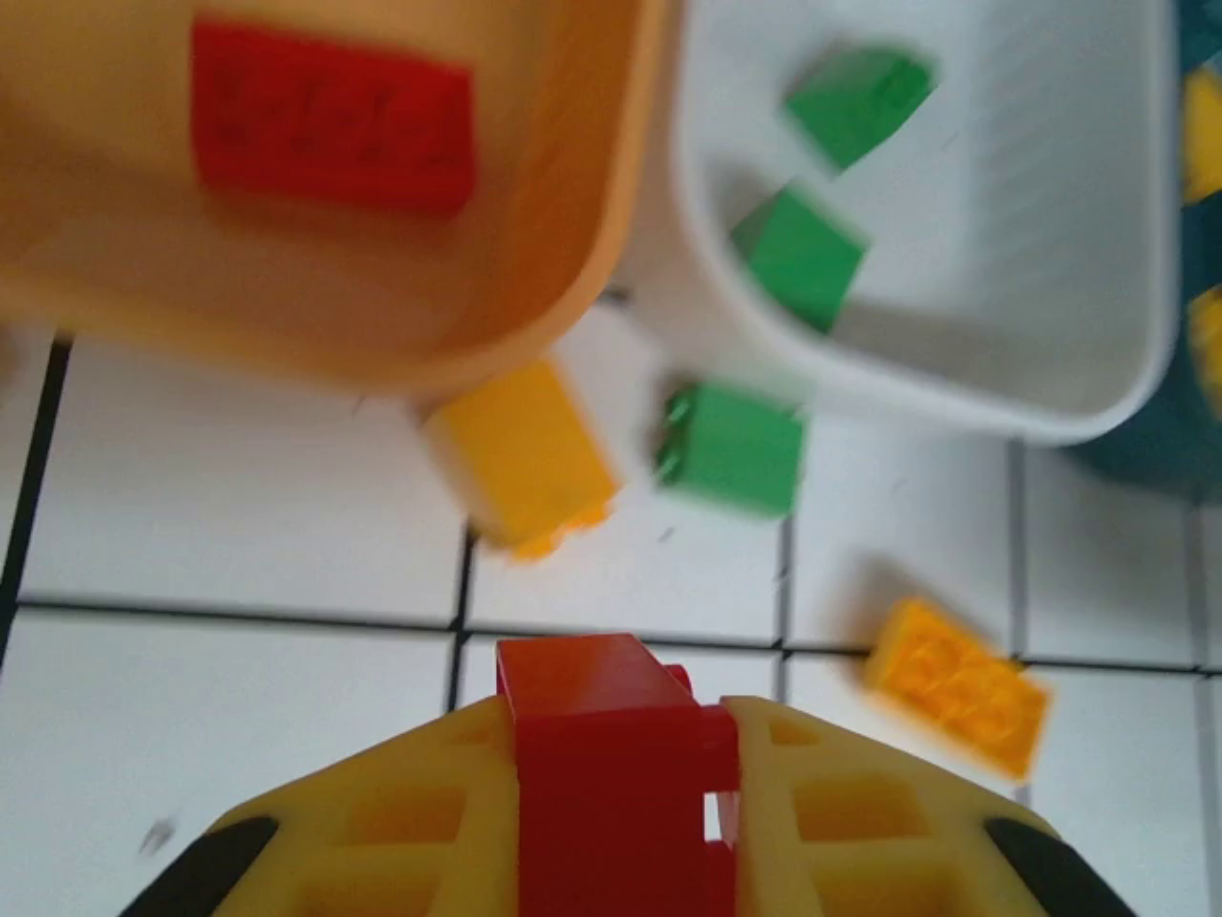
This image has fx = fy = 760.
Pushing it toward the image centre, which direction does the flat red brick @ (335, 115) go: right or left?
right
To get the held red brick @ (608, 717) sliding away from the flat red brick @ (335, 115), which side of it do I hit, right or left, camera view?
left
If the robot must leave behind whichever item appears nearer the bottom of the photo, which of the flat red brick @ (335, 115) or the held red brick @ (608, 717) does it take?
the flat red brick
